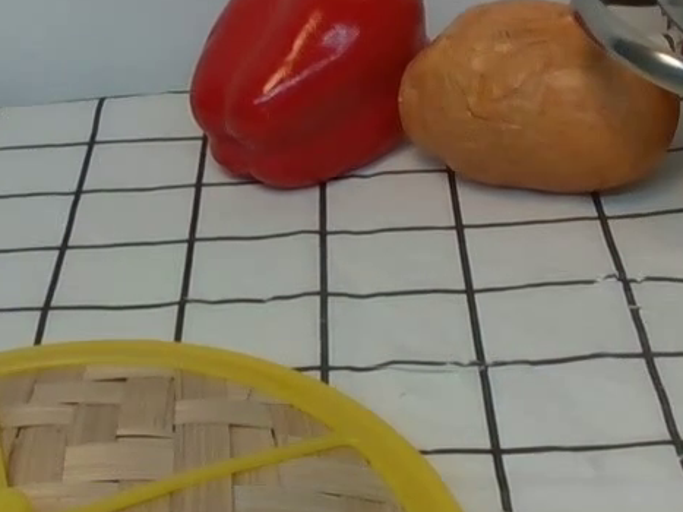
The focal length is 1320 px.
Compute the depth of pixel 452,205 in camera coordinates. 455 mm
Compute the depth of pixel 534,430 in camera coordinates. 362 mm
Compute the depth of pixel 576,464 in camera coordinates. 351 mm
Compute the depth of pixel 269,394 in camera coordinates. 355 mm
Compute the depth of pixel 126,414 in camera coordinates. 347 mm
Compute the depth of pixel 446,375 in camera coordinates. 383 mm
